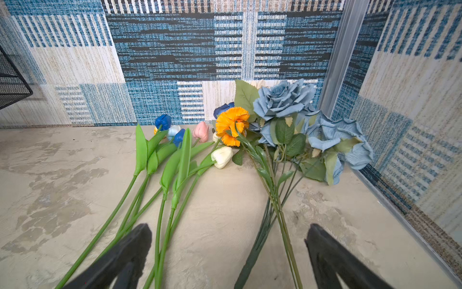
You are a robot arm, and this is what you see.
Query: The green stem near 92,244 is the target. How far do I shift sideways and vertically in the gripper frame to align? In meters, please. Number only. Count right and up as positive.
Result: [-0.168, -0.110]
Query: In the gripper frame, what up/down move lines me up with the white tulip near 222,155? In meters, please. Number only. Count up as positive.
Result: -0.068
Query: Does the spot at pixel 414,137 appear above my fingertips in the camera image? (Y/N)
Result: Y.
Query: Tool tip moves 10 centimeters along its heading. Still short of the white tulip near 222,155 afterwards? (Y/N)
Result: Y.
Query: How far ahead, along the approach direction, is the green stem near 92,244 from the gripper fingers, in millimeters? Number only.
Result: 68
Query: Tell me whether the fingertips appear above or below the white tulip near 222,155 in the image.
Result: Below.
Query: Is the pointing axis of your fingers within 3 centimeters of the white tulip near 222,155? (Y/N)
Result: N.
